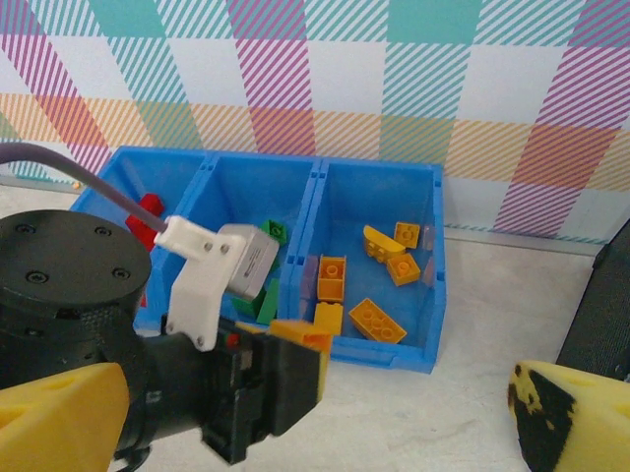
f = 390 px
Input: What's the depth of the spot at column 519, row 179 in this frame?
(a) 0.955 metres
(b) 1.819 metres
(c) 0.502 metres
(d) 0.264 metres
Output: (c)
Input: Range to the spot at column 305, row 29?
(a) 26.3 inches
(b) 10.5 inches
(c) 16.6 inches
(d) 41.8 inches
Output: (c)
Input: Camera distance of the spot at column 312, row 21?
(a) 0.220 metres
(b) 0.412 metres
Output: (b)
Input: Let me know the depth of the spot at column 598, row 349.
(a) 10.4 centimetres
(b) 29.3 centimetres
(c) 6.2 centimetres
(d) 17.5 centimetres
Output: (b)
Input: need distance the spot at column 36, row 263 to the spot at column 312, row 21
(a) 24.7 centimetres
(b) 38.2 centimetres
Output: (b)
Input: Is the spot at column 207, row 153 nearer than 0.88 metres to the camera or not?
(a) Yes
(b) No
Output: (a)
